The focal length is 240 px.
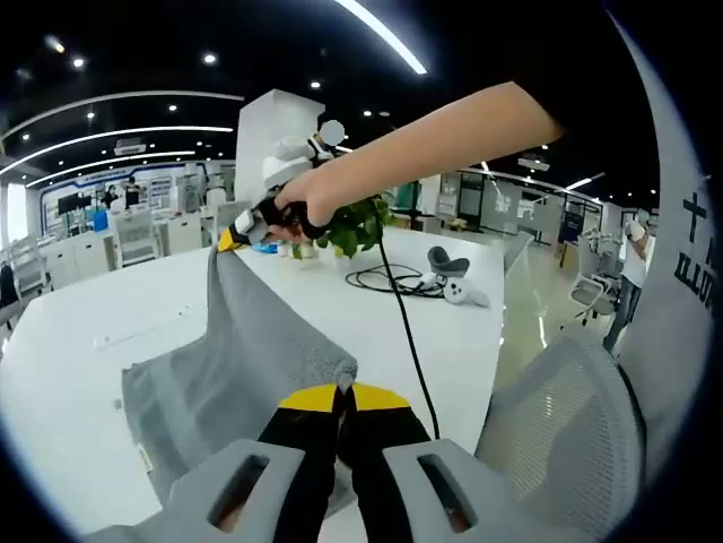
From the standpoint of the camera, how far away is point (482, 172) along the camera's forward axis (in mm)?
5480

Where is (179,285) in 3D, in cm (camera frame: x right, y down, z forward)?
(-52.0, 3.2, 57.5)

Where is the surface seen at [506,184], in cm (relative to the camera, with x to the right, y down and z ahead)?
(412.8, -242.4, 519.8)

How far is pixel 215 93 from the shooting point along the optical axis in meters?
2.547

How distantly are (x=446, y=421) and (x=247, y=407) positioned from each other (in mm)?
256

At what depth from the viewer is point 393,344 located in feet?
1.408

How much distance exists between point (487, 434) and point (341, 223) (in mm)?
655

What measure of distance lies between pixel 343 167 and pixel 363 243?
0.510 meters

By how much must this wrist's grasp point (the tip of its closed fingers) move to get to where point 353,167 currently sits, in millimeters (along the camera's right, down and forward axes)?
(2, -152, 89)

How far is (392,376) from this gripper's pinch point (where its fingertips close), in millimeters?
254

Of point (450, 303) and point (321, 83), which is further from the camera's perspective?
point (321, 83)

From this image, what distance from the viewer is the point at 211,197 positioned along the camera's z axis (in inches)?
111.79

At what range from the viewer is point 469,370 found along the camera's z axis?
0.357 m

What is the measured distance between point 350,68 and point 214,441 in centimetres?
385.9

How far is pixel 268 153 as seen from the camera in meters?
2.894

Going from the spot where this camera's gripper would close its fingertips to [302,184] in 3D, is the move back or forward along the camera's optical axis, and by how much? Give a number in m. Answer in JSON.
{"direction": "forward", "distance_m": 0.124}

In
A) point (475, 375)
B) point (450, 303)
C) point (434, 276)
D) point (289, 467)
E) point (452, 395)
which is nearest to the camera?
point (289, 467)

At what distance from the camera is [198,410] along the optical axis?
220 mm

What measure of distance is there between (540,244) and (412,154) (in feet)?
22.463

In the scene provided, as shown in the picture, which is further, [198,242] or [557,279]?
[557,279]

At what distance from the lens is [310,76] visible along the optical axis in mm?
2636

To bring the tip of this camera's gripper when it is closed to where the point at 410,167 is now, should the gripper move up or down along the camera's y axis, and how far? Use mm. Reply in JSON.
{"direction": "up", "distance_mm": 146}

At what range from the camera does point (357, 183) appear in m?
0.220

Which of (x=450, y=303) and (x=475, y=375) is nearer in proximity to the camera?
(x=475, y=375)

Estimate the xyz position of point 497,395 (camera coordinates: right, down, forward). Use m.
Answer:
(0.227, 0.190, 0.293)

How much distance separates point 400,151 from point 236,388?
336 millimetres

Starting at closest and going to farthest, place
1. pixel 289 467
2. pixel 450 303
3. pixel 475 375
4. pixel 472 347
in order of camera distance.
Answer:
pixel 289 467
pixel 475 375
pixel 472 347
pixel 450 303
